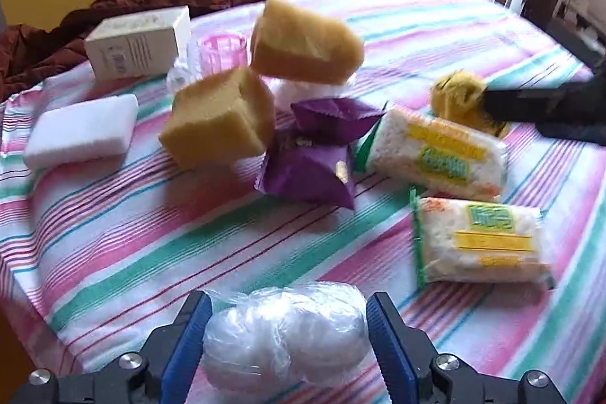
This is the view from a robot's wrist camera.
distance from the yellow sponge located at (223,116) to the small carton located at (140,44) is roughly 164 mm
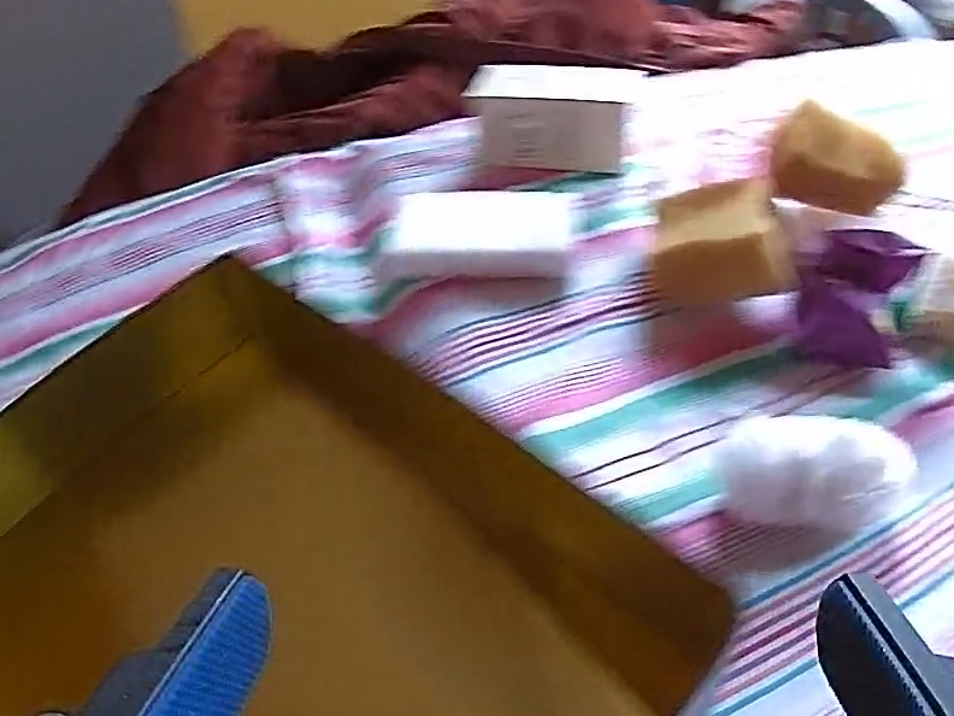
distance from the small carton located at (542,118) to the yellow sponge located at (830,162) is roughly 189 mm
